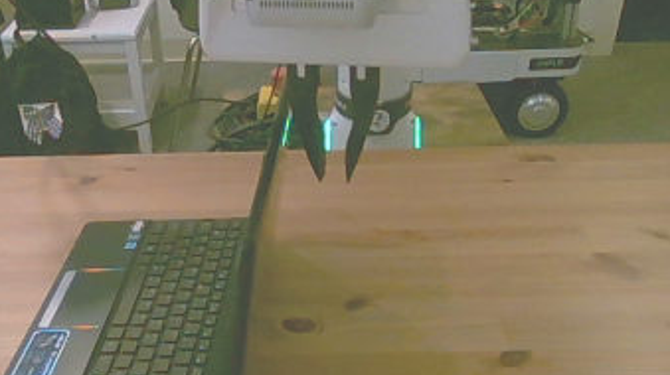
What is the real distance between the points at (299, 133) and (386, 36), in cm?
10.6
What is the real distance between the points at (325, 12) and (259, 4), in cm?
4.9
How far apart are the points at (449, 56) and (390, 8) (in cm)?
5.3
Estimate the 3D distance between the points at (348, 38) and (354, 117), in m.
0.063
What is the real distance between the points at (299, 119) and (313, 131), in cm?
1.4
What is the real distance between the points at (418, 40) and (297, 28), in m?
0.087
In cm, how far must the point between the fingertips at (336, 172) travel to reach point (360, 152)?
3.4
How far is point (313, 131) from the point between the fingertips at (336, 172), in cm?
4.4
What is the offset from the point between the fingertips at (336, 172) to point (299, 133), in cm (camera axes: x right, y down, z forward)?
-3.1, -3.0, -1.9
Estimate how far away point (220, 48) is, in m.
0.589
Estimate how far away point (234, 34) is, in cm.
58.0
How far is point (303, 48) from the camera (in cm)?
56.9
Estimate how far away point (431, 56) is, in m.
0.545
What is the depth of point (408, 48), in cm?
54.7
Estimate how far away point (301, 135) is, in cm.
61.0
